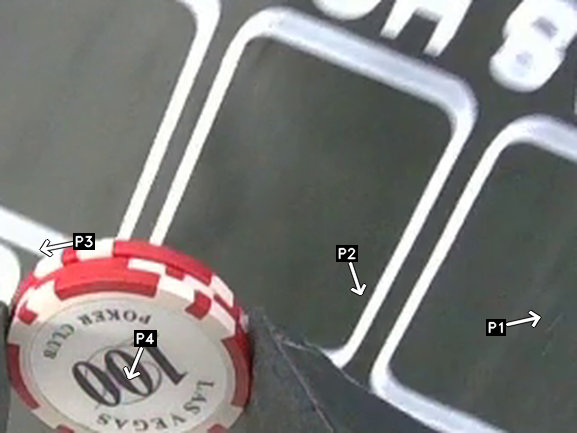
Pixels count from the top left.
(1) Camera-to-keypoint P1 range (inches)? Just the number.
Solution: 10.5
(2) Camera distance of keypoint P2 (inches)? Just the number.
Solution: 10.5
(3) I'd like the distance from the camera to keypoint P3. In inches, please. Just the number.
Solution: 10.6
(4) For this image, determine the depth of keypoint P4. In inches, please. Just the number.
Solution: 5.4
